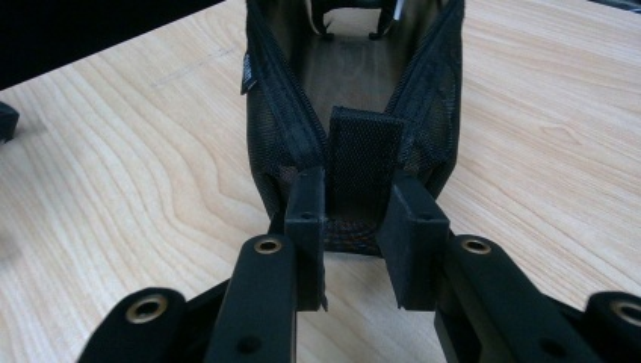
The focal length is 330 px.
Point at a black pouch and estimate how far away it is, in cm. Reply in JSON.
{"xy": [353, 89], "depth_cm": 21.2}
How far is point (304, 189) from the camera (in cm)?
8.5
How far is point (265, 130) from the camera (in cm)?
9.9
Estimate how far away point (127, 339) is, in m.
0.051
